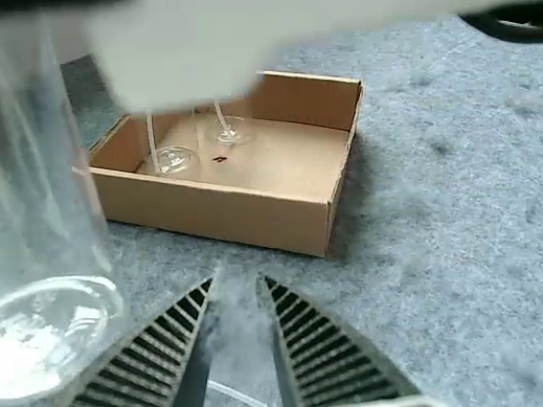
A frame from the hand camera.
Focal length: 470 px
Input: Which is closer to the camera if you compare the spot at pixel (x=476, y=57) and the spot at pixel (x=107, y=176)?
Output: the spot at pixel (x=107, y=176)
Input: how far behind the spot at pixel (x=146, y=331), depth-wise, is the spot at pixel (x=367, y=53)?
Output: 39.0cm
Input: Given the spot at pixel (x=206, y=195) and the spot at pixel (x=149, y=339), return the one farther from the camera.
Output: the spot at pixel (x=206, y=195)
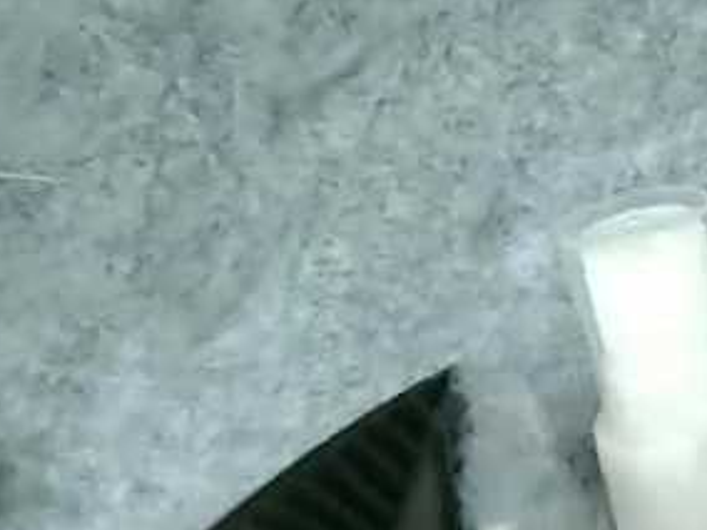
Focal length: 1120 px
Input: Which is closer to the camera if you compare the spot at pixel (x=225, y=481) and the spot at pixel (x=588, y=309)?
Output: the spot at pixel (x=588, y=309)
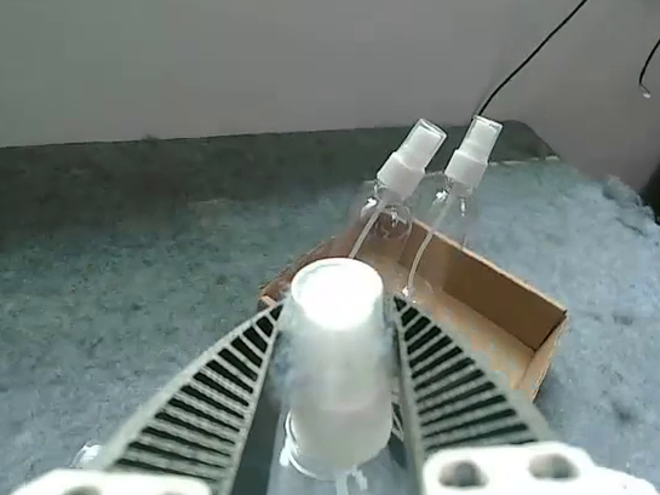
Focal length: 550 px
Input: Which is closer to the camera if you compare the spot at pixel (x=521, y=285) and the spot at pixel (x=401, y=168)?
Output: the spot at pixel (x=401, y=168)
